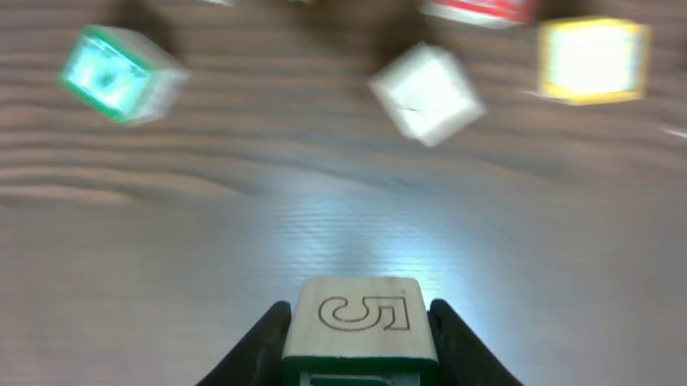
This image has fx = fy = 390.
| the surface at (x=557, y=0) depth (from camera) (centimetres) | 18 |
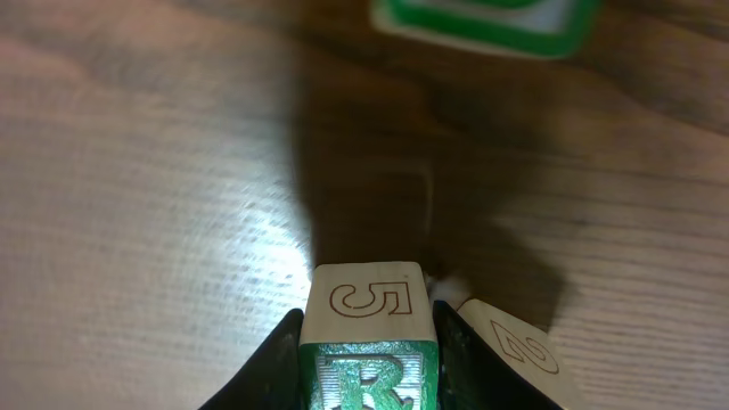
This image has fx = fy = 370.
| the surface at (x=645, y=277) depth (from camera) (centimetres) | 10 |
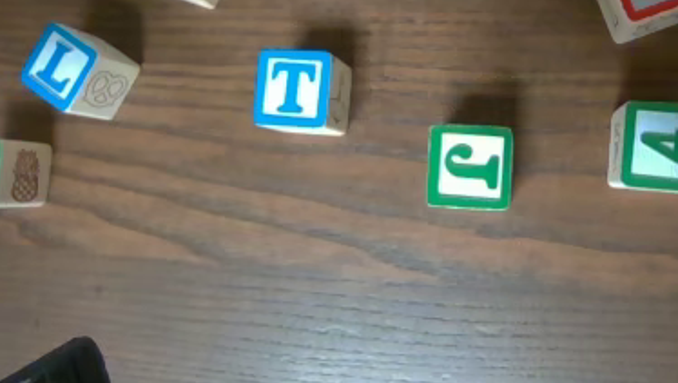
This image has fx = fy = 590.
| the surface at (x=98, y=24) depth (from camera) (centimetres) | 29 |
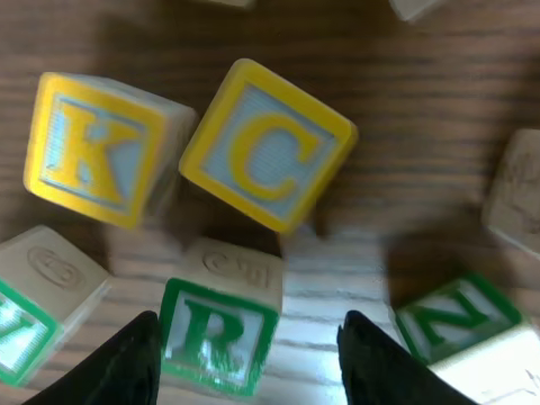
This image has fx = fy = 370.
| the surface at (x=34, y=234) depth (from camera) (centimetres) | 11 |
